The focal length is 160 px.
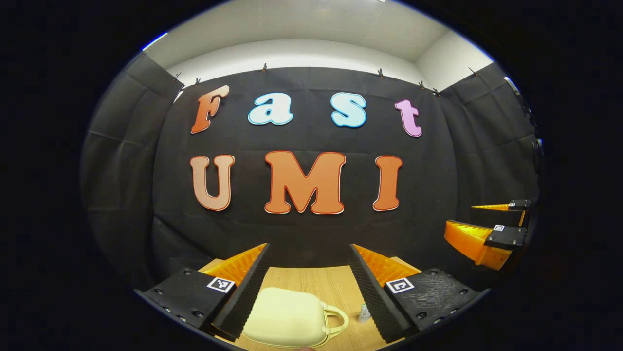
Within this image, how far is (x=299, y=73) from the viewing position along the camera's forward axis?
72.3cm

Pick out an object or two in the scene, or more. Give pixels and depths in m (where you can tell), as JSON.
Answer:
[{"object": "small tube", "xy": [364, 312]}, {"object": "wooden table", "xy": [311, 278], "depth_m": 0.659}, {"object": "small cream suitcase", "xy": [287, 316]}]

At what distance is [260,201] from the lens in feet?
2.40

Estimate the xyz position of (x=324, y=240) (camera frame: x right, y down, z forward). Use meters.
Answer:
(0.064, 0.366, 0.757)

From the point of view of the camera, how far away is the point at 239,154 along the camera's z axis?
71.9 cm

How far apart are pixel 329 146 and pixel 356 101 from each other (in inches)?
13.33

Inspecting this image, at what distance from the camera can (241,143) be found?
28.28 inches

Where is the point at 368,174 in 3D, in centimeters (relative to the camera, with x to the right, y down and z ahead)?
(28.3, -2.2, 75.1)

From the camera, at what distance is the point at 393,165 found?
0.75 meters

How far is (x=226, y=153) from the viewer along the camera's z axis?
0.72 meters

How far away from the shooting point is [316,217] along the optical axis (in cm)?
75.4

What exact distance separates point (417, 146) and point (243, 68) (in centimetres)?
125.6

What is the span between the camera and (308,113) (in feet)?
2.39

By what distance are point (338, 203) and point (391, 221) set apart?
13.32 inches

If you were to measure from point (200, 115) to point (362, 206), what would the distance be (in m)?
1.12
